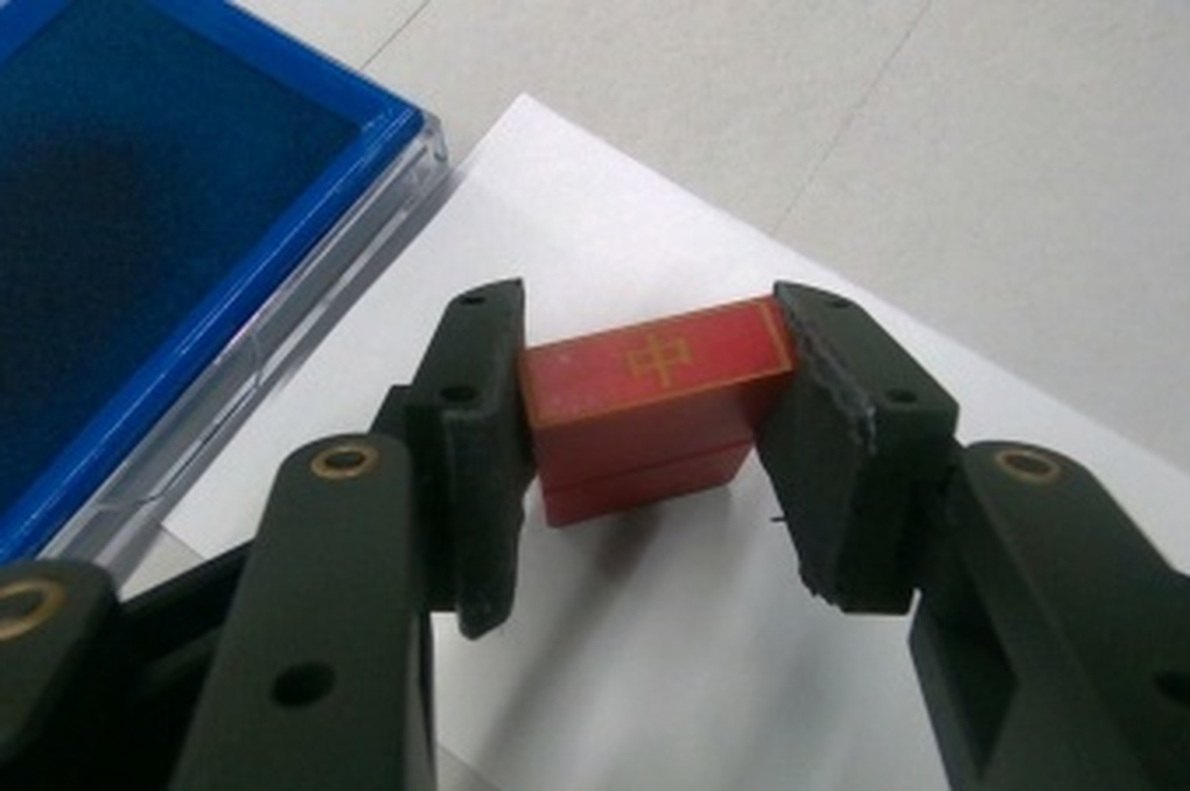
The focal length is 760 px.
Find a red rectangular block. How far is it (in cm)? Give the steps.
Pixel: (656, 404)
Edges: (533, 440), (789, 381)
Apparent size = √((789 − 533)² + (440 − 381)²) = 263 px
Real size ≈ 3.0 cm
Depth = focal length × real size / apparent size = 760 × 3.0 / 263 = 8.7 cm
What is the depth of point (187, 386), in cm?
12.1
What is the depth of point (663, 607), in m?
0.12
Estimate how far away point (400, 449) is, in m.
0.07
